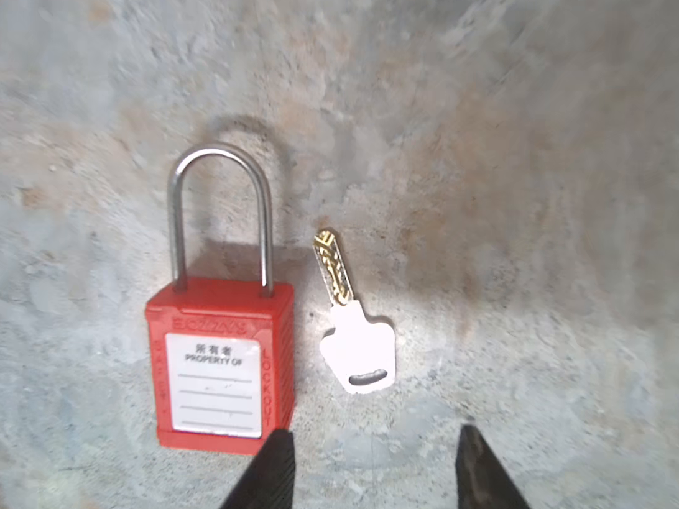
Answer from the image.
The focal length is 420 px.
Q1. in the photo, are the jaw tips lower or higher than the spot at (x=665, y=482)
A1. Higher.

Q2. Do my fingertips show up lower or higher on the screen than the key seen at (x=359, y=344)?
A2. Lower.

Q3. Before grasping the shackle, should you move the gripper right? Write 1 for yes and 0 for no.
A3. 0

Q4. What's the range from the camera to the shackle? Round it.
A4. 0.11 m.

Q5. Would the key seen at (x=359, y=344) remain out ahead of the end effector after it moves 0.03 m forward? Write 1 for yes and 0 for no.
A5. 1

